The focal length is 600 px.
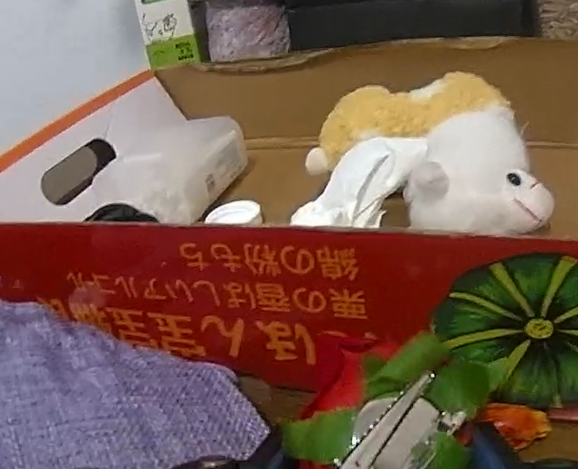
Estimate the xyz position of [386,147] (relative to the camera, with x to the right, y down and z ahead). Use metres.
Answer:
(0.042, -0.038, 0.259)

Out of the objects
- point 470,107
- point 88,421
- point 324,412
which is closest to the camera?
point 324,412

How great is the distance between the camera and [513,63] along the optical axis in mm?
330

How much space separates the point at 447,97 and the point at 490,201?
0.076 metres

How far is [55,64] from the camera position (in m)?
0.993

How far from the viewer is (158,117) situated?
0.431 metres

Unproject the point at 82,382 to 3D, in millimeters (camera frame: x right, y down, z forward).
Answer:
(-64, 43, 172)

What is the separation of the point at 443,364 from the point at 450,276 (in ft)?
0.094

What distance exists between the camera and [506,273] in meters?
0.148

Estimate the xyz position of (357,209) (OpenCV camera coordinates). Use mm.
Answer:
(30, -11, 262)

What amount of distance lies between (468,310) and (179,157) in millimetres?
217

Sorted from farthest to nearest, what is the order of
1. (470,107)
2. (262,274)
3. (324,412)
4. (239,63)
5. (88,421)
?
1. (239,63)
2. (470,107)
3. (262,274)
4. (88,421)
5. (324,412)

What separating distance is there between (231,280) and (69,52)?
0.923 m

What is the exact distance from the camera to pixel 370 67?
0.372 meters

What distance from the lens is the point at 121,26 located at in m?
0.892

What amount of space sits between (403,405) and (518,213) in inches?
5.49

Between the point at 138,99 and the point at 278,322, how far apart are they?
28.4cm

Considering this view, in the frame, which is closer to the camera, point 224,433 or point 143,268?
point 224,433

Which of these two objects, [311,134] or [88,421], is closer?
[88,421]

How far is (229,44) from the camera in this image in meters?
0.701

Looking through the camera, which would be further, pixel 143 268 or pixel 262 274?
pixel 143 268

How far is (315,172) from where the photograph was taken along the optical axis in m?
0.323

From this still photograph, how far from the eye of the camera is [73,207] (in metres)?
0.349
